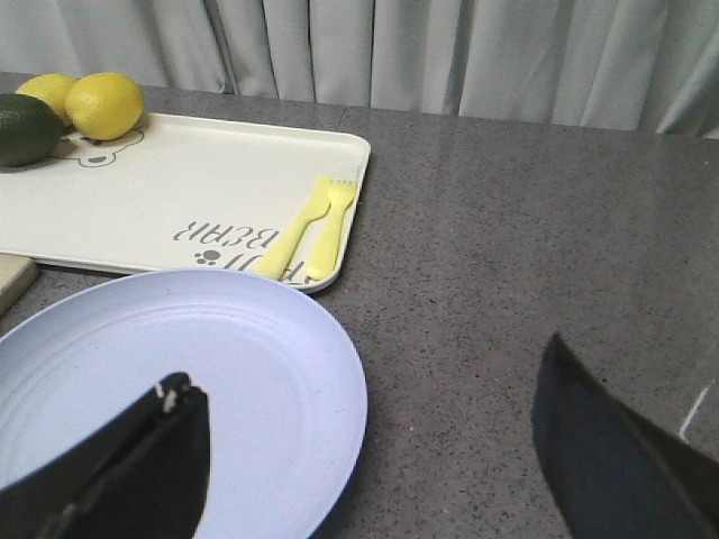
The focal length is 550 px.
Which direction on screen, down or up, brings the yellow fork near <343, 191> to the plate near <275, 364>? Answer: down
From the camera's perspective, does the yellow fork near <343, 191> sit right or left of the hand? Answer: left
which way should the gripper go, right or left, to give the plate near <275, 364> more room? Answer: right
